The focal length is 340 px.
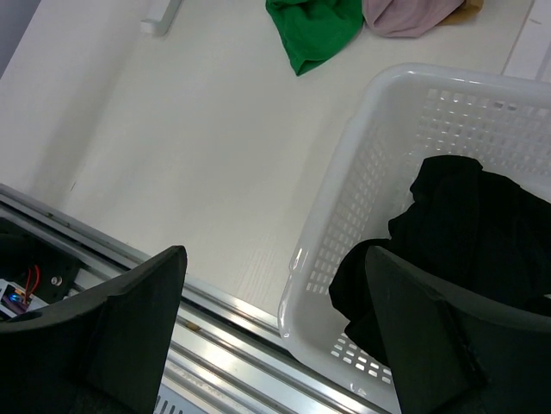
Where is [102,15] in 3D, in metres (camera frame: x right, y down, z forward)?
(-0.305, -0.337, 0.574)

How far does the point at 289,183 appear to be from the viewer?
40.8cm

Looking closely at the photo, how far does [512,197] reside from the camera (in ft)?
0.96

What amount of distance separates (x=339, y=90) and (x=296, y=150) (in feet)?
0.30

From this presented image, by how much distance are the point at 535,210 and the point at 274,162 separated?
273 millimetres

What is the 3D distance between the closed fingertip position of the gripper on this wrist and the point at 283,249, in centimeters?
24.5

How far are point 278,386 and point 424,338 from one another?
31.1cm

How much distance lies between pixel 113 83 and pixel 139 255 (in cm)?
28.6

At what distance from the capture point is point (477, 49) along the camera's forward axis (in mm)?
377

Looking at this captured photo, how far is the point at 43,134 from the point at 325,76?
1.545 feet

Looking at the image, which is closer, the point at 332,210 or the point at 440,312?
the point at 440,312

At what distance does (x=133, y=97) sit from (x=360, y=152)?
15.16 inches

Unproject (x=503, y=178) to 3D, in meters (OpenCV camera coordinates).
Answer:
(0.203, -0.029, 0.301)

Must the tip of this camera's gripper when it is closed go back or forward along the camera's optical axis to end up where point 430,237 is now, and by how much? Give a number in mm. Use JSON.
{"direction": "forward", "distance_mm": 95}

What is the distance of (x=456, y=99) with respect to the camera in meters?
0.28

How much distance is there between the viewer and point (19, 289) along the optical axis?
19.47 inches

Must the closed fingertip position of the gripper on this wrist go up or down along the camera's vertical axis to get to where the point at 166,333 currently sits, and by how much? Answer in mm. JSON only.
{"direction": "down", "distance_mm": 26}

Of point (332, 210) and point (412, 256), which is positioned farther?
point (332, 210)

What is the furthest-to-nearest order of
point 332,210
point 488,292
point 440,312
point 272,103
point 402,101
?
1. point 272,103
2. point 402,101
3. point 332,210
4. point 488,292
5. point 440,312

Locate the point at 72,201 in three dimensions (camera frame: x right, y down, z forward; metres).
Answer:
(-0.311, -0.014, 0.504)

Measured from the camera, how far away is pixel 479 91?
0.873ft

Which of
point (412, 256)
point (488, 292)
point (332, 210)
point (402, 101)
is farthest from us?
point (402, 101)

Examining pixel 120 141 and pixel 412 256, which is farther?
pixel 120 141

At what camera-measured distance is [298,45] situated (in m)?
0.43

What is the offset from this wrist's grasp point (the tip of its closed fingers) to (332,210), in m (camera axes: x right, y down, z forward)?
(0.047, -0.019, 0.134)

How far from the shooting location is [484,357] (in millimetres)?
66

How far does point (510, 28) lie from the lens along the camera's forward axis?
37.1 cm
